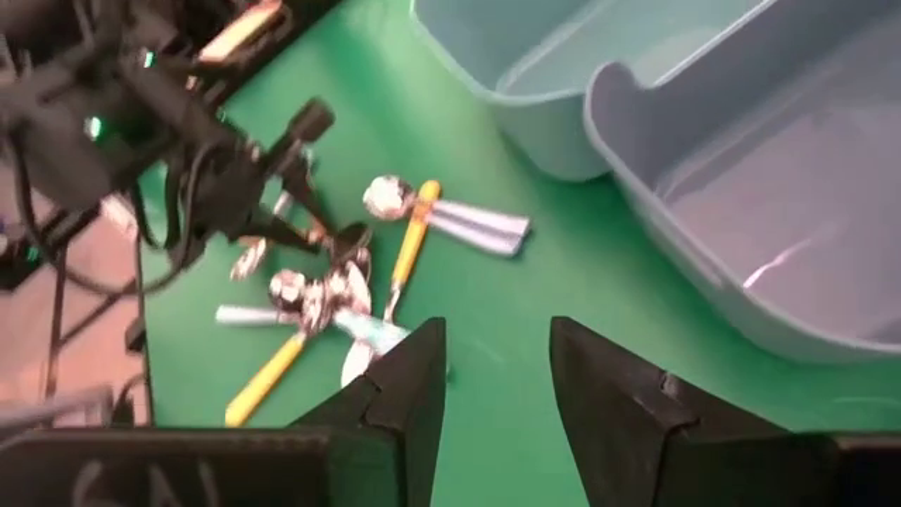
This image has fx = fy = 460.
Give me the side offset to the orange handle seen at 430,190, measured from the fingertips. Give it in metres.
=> left: 0.033 metres
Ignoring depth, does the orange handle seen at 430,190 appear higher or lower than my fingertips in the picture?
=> higher
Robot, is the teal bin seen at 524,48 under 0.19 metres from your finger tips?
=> no
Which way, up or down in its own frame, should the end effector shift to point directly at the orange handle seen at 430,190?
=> down
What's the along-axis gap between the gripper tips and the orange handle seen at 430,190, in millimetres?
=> 295 millimetres
